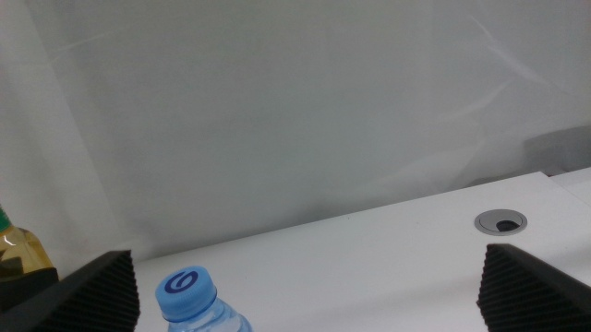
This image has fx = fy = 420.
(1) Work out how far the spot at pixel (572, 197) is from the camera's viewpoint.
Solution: 49.2 cm
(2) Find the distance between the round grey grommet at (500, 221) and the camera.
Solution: 48.1 cm
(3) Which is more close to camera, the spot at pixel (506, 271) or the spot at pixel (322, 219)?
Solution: the spot at pixel (506, 271)
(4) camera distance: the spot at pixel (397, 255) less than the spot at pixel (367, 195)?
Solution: yes
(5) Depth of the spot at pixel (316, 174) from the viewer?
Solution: 58.2 cm
